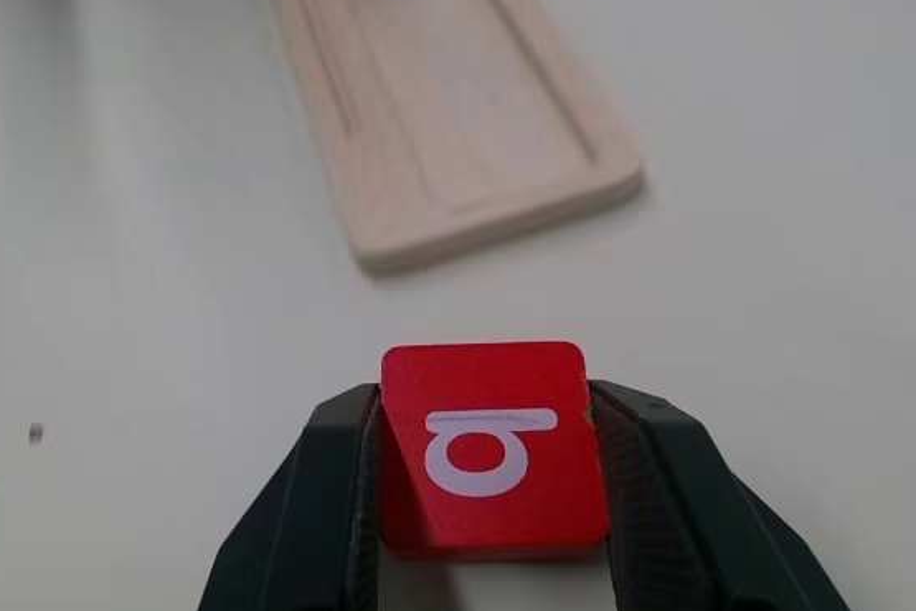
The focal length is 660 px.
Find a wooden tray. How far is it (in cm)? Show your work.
Position in the image: (466, 129)
Opposite edges: (311, 113), (560, 38)
Size in pixels = √((560 − 311)² + (113 − 38)²) = 260 px
True size ≈ 6.0 cm
Distance = focal length × true size / size in pixels = 660 × 6.0 / 260 = 15.2 cm
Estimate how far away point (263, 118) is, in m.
0.153
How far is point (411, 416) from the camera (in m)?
0.099
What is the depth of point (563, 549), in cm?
9.2
